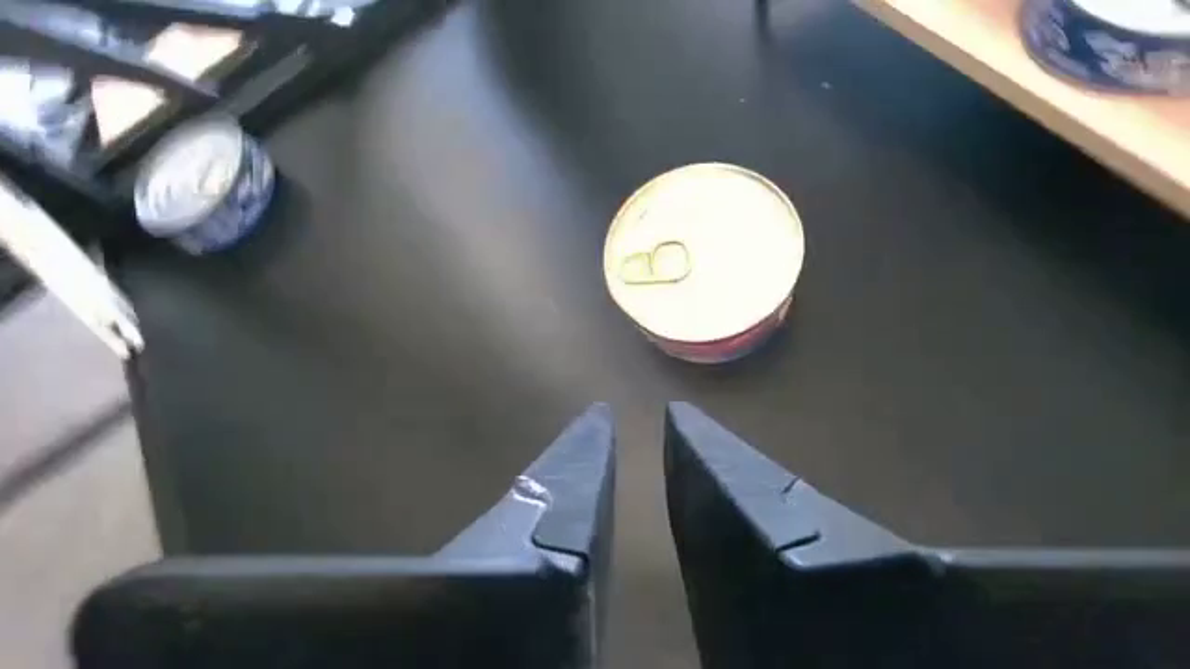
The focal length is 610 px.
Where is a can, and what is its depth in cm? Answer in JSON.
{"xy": [703, 248], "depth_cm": 27.0}
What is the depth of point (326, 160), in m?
0.428
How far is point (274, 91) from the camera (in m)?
0.451
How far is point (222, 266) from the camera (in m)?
0.417
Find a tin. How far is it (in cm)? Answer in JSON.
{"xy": [1109, 43], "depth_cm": 21.8}
